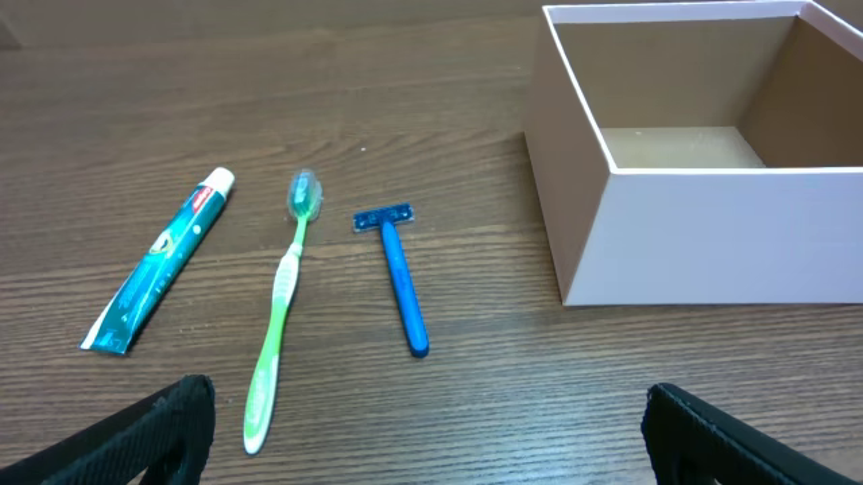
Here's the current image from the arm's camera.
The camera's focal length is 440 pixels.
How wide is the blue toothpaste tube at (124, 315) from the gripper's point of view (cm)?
I'd put it at 2.3 centimetres.

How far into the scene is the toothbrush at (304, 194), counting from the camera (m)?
The toothbrush at (304, 194) sits about 0.305 metres away.

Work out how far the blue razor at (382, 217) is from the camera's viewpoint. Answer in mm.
I'd estimate 306 millimetres.

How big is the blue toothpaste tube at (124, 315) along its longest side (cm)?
Roughly 14.6 centimetres.

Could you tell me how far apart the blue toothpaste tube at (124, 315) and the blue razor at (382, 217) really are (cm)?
Estimated: 16.4 centimetres.

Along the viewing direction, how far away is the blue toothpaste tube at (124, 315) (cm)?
Close to 25.0 centimetres.

